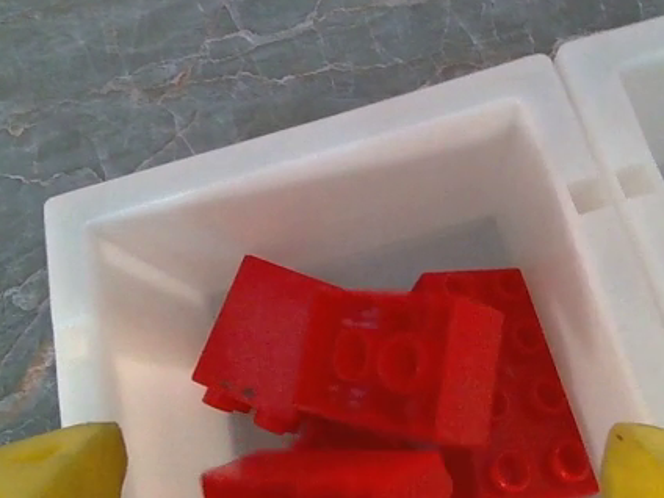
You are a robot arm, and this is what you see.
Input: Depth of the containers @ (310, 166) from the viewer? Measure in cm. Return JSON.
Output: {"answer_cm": 14}
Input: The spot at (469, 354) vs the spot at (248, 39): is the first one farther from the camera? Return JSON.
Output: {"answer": false}
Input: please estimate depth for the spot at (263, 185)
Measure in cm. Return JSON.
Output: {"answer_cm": 14}
